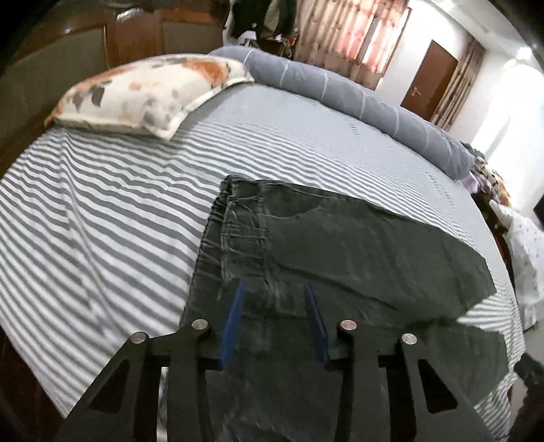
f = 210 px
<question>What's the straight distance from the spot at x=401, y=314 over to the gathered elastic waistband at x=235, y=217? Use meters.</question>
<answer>0.238 m</answer>
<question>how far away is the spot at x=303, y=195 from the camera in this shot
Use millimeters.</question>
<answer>300 mm</answer>
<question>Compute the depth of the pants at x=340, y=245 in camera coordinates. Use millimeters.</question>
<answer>262 mm</answer>
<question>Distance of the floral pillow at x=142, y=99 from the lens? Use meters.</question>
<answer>0.250 m</answer>
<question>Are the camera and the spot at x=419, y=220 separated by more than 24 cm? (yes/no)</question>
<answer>Yes</answer>
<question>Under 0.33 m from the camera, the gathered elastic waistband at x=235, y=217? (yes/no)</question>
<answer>Yes</answer>
